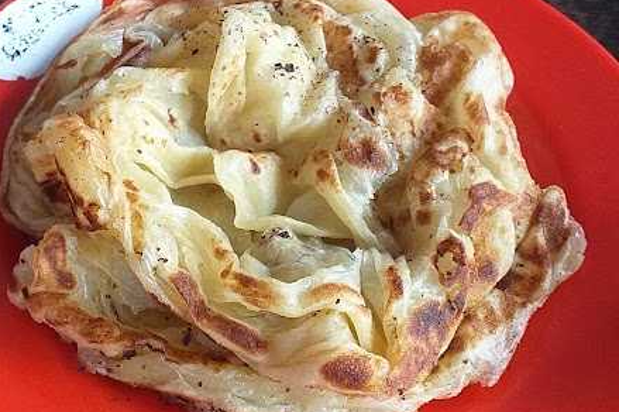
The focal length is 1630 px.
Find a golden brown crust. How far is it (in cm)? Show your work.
Pixel: (326, 167)
Endpoints: (9, 146), (580, 256)
Span in pixels = sqrt((580 - 9)^2 + (256 - 146)^2) = 581 px
Physical span ≈ 17.6 cm
Distance = focal length * physical span / span in pixels = 1630 * 17.6 / 581 = 49.4 cm
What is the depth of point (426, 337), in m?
0.47
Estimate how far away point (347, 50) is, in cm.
52.5
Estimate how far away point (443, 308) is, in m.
0.47
